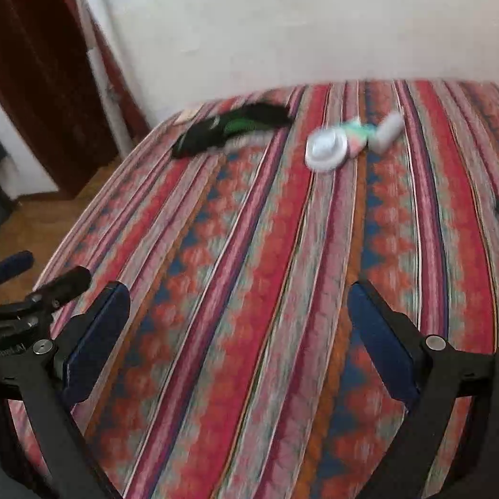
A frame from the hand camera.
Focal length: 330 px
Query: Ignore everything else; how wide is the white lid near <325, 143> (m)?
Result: 0.055 m
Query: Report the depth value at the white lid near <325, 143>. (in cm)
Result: 41.4 cm
